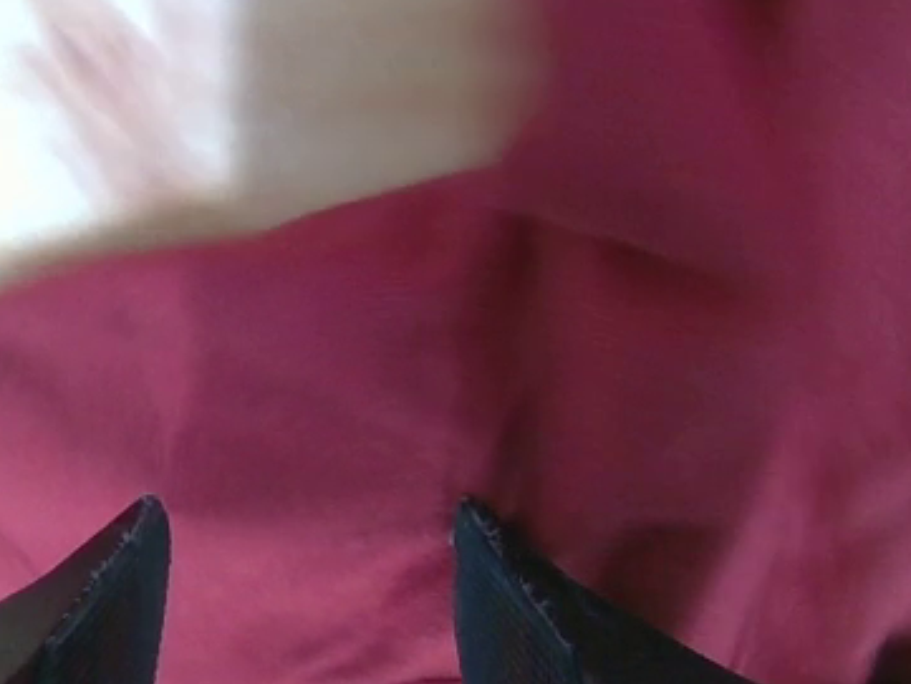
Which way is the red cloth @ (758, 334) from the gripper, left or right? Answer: right
